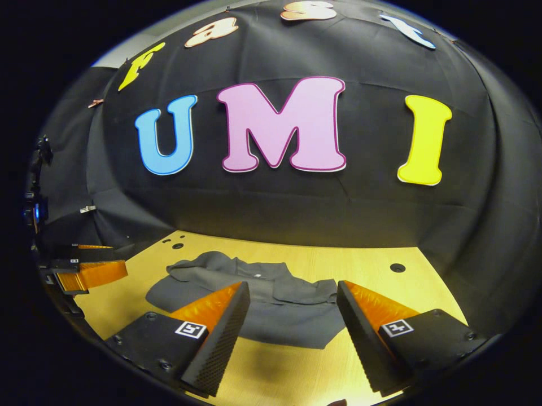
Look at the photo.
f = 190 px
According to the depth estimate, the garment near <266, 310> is 36.4 cm from the camera.
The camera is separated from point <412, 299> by 28.3 cm.
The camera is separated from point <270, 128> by 46.3 cm.
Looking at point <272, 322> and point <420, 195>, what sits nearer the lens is point <272, 322>.
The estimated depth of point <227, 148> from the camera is 52.3 cm.
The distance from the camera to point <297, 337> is 25.6 cm.
